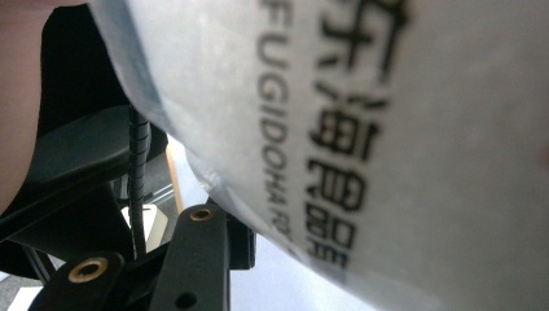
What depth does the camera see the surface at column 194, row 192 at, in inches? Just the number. 10.8
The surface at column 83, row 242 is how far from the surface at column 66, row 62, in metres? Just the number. 0.167
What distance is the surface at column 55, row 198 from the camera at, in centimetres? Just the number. 21.1
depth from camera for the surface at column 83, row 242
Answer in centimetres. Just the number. 26.7
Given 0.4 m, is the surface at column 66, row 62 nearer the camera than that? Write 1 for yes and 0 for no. 1
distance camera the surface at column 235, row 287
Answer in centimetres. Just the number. 20.5
